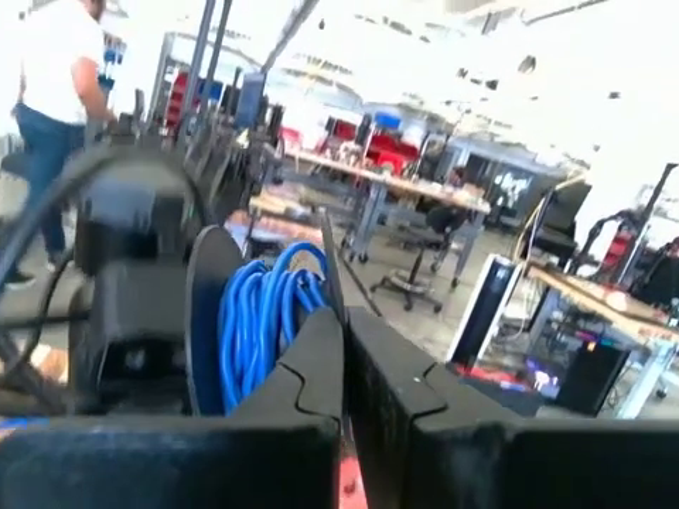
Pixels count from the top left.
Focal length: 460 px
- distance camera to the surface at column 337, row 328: 89 mm.
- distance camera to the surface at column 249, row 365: 118 mm.
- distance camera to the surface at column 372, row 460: 78 mm.
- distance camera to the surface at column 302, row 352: 77 mm.
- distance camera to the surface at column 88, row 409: 211 mm.
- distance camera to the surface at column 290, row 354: 76 mm.
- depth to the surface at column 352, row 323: 92 mm.
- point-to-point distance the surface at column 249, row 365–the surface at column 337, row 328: 40 mm.
